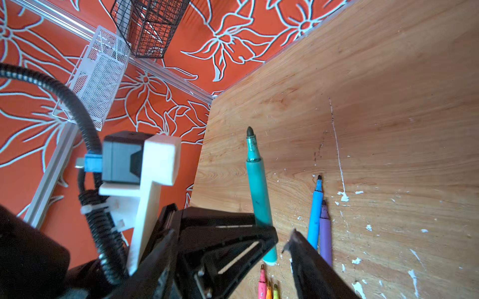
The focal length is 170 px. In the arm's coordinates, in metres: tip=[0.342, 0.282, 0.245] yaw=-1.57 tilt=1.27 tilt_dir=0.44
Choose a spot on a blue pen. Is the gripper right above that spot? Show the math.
Blue pen: at (313, 229)
Going straight down, the gripper lands at: (378, 249)
Error right in the image ≈ -0.072 m
Error up in the image ≈ 0.028 m
Image right, in the arm's axes = (cos(yaw), sin(yaw)) = (cos(-1.57), sin(-1.57)) = (0.001, -1.000)
Image up, in the arm's axes = (-sin(yaw), cos(yaw)) = (1.000, 0.001)
Move = error right × image right + error up × image up = -0.072 × (0.001, -1.000) + 0.028 × (1.000, 0.001) = (0.028, 0.072) m
Target = tip + move = (0.342, 0.282) + (0.028, 0.072) = (0.370, 0.354) m
Distance to move = √(0.028² + 0.072²) = 0.077 m
Lined up (within 0.02 m)? 0.077 ≥ 0.02, so no
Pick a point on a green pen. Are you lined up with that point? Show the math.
Green pen: at (255, 165)
Going straight down, the gripper lands at: (378, 249)
Error right in the image ≈ -0.001 m
Error up in the image ≈ 0.051 m
Image right, in the arm's axes = (cos(yaw), sin(yaw)) = (cos(-1.57), sin(-1.57)) = (0.001, -1.000)
Image up, in the arm's axes = (-sin(yaw), cos(yaw)) = (1.000, 0.001)
Move = error right × image right + error up × image up = -0.001 × (0.001, -1.000) + 0.051 × (1.000, 0.001) = (0.051, 0.001) m
Target = tip + move = (0.342, 0.282) + (0.051, 0.001) = (0.393, 0.283) m
Distance to move = √(0.051² + 0.001²) = 0.051 m
Lined up (within 0.02 m)? 0.051 ≥ 0.02, so no
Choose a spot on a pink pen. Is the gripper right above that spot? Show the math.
Pink pen: at (262, 287)
Going straight down, the gripper lands at: (378, 249)
Error right in the image ≈ -0.193 m
Error up in the image ≈ -0.047 m
Image right, in the arm's axes = (cos(yaw), sin(yaw)) = (cos(-1.57), sin(-1.57)) = (0.001, -1.000)
Image up, in the arm's axes = (-sin(yaw), cos(yaw)) = (1.000, 0.001)
Move = error right × image right + error up × image up = -0.193 × (0.001, -1.000) + (-0.047) × (1.000, 0.001) = (-0.047, 0.193) m
Target = tip + move = (0.342, 0.282) + (-0.047, 0.193) = (0.295, 0.475) m
Distance to move = √((-0.047)² + 0.193²) = 0.199 m
Lined up (within 0.02 m)? 0.199 ≥ 0.02, so no
